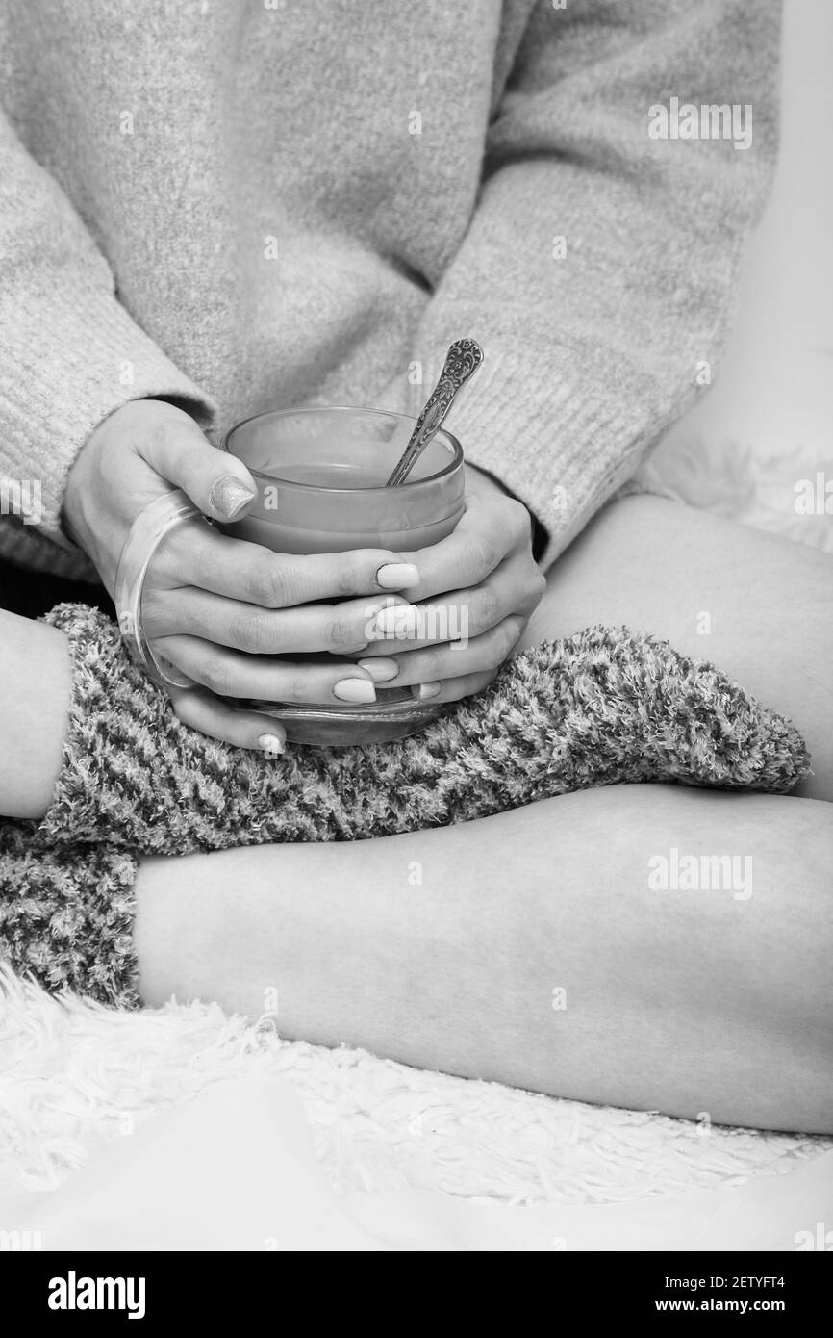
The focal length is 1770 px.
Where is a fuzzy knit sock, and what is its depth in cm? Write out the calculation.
Pixel: (414, 776)
Edge pixels: (61, 776), (788, 723)
Size in the image = sqrt((788 - 61)^2 + (776 - 723)^2) = 729 px
Actual size: about 24.4 cm
Distance = focal length * actual size / size in the image = 1770 * 24.4 / 729 = 59.2 cm
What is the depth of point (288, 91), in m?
0.702
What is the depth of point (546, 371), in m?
0.696
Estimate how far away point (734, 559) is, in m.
0.685
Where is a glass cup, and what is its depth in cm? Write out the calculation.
Pixel: (345, 517)
Edge pixels: (337, 410), (362, 741)
Size in the image = sqrt((362 - 337)^2 + (741 - 410)^2) = 332 px
Actual size: about 10.8 cm
Distance = focal length * actual size / size in the image = 1770 * 10.8 / 332 = 57.6 cm
